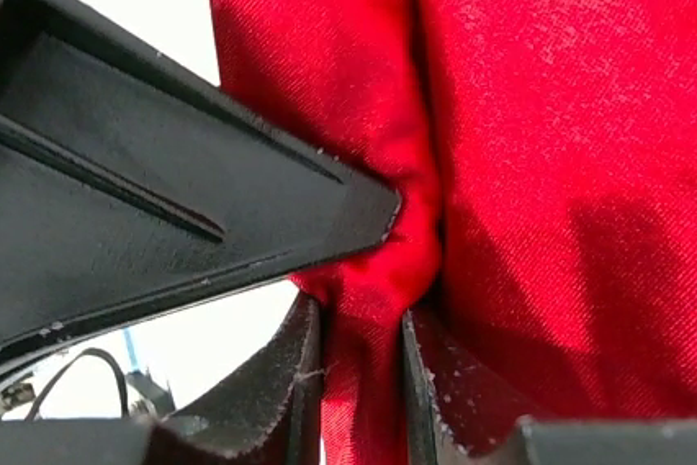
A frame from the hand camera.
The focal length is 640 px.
Centering the tool tip on the fabric at [611, 43] calls for a sideways translation of 3.7 centimeters to the right.
